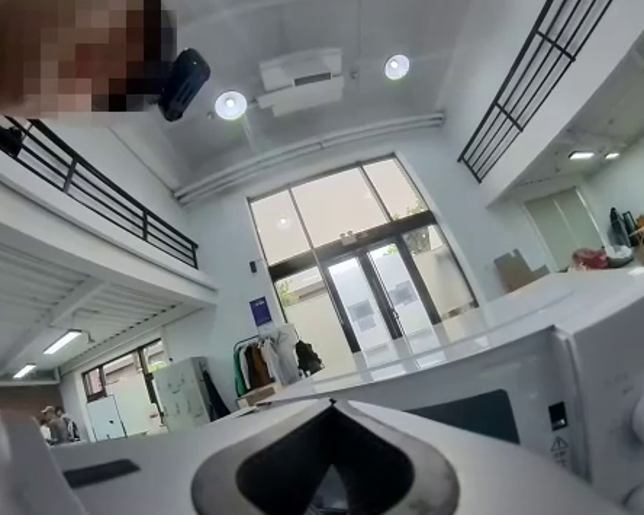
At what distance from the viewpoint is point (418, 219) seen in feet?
13.424

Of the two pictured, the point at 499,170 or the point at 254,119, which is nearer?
the point at 499,170

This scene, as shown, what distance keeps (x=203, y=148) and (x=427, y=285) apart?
5017mm

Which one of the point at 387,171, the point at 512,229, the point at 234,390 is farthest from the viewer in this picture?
the point at 387,171

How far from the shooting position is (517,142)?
2.677 metres

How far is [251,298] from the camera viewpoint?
3.613 m

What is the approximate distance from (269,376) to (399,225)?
3.449m

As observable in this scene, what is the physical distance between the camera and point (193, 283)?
3267 millimetres

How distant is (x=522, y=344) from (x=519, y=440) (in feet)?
0.268

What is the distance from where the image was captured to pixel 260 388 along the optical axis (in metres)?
2.523

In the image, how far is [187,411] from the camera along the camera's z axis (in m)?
2.593

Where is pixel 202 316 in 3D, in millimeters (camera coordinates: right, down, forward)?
(-2137, 989, 3562)

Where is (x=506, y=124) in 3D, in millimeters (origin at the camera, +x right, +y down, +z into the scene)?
(2952, -2363, 2749)

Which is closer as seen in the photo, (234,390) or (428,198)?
(234,390)

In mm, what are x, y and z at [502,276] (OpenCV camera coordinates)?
(3183, 221, 3177)

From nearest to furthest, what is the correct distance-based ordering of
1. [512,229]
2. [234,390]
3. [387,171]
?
1. [234,390]
2. [512,229]
3. [387,171]

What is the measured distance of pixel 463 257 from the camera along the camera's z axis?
11.317ft

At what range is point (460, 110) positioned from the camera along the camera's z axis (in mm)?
3618

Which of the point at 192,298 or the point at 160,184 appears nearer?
the point at 192,298

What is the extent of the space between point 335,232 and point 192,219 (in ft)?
9.749

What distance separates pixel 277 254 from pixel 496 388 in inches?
159.58

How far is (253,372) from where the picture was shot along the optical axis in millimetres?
2738

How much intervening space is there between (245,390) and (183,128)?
14.827 ft
